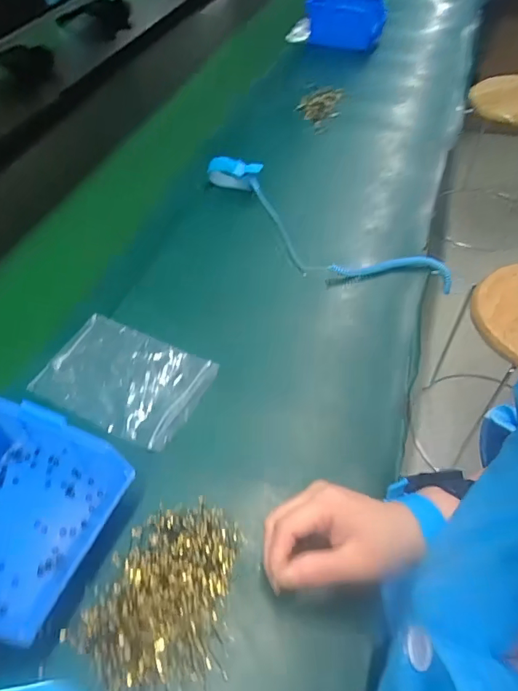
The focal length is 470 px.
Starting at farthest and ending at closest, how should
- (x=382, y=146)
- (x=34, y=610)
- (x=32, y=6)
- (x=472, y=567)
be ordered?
(x=32, y=6), (x=382, y=146), (x=34, y=610), (x=472, y=567)

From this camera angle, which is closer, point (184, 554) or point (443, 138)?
point (184, 554)

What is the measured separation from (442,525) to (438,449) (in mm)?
956

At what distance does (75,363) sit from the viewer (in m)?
0.452

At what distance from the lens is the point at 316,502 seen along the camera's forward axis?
31.1cm

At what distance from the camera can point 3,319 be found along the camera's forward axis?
661mm

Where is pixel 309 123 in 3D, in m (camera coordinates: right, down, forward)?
(0.079, -0.347, 0.737)

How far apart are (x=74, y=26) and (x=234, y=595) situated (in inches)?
45.82

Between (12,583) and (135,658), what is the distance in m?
0.105

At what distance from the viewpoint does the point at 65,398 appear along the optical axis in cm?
42.8

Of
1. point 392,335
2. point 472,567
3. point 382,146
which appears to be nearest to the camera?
point 472,567

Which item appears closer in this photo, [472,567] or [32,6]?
[472,567]

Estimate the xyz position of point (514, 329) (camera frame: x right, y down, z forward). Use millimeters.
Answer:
(452, -28, 835)

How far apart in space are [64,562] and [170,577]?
0.080 meters

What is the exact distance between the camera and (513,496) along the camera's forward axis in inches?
10.21

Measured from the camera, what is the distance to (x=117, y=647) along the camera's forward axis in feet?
1.002

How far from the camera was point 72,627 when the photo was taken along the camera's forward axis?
1.039 ft

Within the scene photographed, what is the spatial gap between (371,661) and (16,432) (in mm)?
327

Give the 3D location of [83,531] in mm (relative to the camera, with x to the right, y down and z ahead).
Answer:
(-132, 140, 356)

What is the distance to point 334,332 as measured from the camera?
544 millimetres

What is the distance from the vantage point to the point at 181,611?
31.9 cm

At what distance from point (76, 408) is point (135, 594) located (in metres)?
0.172

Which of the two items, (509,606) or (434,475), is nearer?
(509,606)
